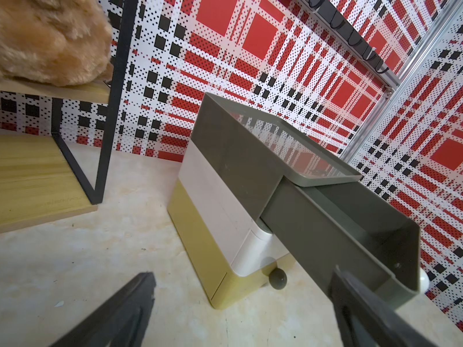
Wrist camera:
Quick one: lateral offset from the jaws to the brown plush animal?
146 millimetres to the left

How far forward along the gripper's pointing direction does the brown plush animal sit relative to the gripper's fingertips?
approximately 107 millimetres

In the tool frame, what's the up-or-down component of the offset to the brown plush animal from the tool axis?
103 millimetres up

